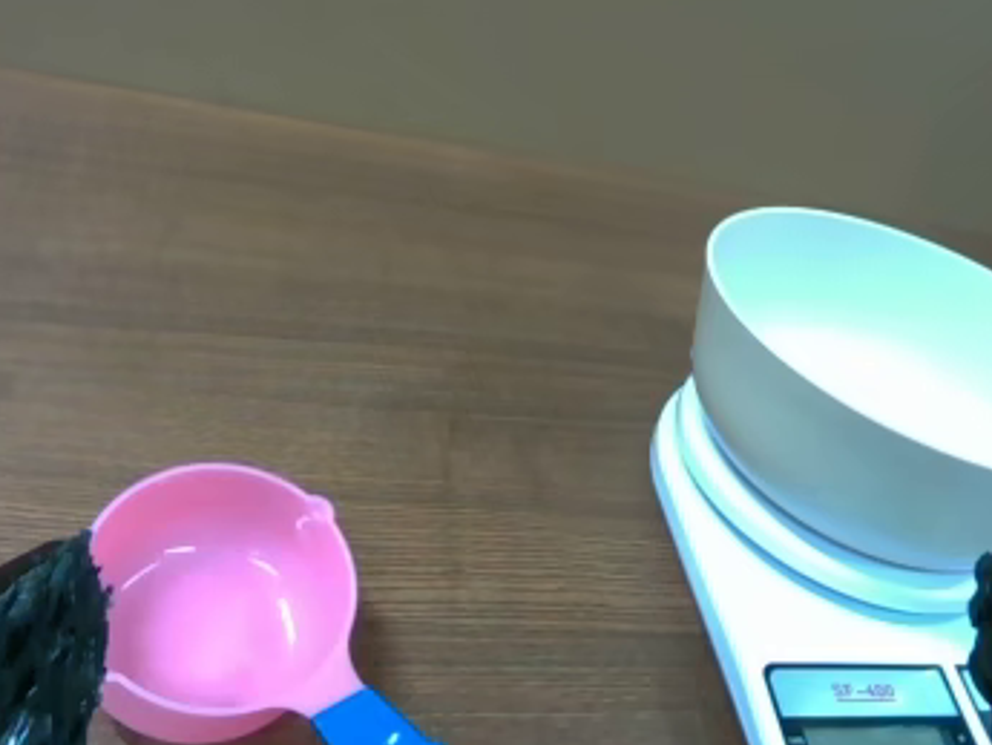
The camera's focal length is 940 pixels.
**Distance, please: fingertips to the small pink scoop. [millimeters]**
215 millimeters

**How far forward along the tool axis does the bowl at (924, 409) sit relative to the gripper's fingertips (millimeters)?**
260 millimeters

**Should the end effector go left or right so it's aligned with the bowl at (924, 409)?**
right

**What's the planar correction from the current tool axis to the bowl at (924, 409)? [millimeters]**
right: 156 millimeters and down: 157 millimeters

